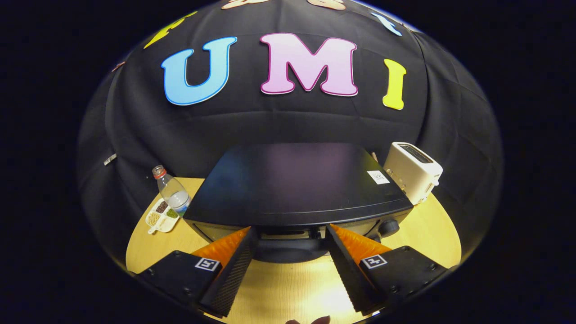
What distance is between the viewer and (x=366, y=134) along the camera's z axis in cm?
59.0

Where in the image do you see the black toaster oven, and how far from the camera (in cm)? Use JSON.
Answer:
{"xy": [296, 182], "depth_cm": 20.8}

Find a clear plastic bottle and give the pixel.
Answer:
[173,191]

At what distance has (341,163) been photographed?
0.821 ft

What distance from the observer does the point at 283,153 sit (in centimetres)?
28.2

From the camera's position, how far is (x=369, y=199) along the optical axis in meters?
0.17

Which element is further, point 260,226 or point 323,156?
point 323,156

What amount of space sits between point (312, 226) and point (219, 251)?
0.321 feet

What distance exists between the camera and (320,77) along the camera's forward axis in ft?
1.41

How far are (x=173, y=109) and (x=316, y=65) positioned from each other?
57.5cm

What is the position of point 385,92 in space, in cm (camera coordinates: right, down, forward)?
(41.8, -38.9, 47.5)

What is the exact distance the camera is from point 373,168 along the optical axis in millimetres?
237

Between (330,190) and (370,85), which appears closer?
(330,190)

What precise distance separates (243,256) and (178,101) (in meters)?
0.62

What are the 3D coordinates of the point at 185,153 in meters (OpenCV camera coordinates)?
(-0.466, -0.073, 0.517)

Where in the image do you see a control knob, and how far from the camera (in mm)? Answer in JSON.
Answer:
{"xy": [389, 227], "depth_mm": 159}

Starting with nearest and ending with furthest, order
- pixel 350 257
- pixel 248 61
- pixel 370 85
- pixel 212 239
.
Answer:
pixel 350 257, pixel 212 239, pixel 248 61, pixel 370 85

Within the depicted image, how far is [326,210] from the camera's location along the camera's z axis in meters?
0.16

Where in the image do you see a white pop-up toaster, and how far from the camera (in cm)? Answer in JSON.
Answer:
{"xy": [414, 171], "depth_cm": 33.8}

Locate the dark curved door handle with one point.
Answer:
[290,252]

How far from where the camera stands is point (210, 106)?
0.43m

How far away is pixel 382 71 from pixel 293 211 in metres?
0.71

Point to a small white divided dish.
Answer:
(160, 216)
